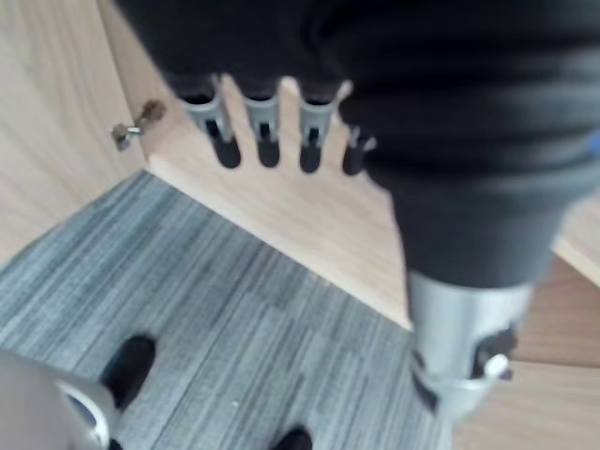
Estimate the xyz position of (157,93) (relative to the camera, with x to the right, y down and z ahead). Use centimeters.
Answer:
(-22.5, -20.7, 42.9)

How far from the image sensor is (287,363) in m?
0.582

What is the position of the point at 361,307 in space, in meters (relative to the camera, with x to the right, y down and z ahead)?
(0.129, 0.180, 0.675)

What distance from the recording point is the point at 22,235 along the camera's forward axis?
1.370ft

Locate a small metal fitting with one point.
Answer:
[136,127]

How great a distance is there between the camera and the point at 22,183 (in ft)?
1.133

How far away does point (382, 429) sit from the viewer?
60.7 centimetres

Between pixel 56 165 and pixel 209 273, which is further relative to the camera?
pixel 209 273

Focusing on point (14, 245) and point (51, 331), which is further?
point (51, 331)

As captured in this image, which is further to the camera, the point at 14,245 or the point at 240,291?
the point at 240,291

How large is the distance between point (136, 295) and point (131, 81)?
36.1cm

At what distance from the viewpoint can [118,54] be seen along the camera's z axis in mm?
322

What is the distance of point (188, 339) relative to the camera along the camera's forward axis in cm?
53.4

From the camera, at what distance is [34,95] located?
27.7 cm

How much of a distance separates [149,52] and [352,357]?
26.28 inches

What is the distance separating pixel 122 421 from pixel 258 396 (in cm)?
22.5

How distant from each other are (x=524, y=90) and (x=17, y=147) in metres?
0.439

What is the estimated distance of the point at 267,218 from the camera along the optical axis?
0.590 m
